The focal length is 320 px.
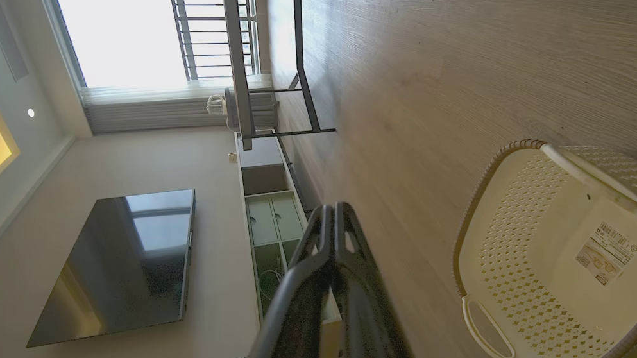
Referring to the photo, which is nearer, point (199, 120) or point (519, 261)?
point (519, 261)

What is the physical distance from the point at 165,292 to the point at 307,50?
1579mm

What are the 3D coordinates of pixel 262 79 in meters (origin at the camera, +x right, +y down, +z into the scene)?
(-0.619, -1.119, 3.513)

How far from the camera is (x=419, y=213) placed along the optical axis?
90.9 cm

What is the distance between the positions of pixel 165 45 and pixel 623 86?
145.19 inches

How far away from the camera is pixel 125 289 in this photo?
176.4cm

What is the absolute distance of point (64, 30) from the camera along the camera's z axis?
9.474ft

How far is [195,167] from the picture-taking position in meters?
2.865

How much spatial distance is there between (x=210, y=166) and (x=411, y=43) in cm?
240.8

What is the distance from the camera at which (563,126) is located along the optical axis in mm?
459

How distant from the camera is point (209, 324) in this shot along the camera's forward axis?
1.711 metres

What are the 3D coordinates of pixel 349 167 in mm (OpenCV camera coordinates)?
(147, -56, 1450)

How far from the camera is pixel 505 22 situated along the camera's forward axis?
526mm

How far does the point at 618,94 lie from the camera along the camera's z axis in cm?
37.7

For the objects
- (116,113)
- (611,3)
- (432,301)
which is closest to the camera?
(611,3)

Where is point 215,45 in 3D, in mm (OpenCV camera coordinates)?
(-1108, -1436, 3366)

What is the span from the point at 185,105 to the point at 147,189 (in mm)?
1155

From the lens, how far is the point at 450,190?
0.752m

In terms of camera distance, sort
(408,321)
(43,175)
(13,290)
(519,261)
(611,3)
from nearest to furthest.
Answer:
(611,3)
(519,261)
(408,321)
(13,290)
(43,175)

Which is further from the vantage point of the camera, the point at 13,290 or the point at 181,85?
the point at 181,85

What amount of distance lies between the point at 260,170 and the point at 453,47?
1.833 m

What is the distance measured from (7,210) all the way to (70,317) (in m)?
1.367

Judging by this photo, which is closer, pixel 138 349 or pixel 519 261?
pixel 519 261
